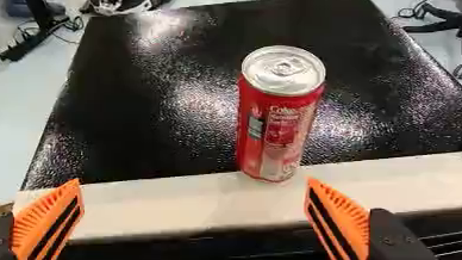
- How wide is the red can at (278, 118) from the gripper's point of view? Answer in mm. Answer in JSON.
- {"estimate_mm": 52}
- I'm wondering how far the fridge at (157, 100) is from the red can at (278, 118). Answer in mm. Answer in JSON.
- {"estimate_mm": 178}
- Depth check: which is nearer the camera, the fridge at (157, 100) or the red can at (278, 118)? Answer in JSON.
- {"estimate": "red can"}
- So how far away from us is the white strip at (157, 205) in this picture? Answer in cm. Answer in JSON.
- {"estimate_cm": 24.4}
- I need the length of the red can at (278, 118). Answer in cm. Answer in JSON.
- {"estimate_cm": 11.0}
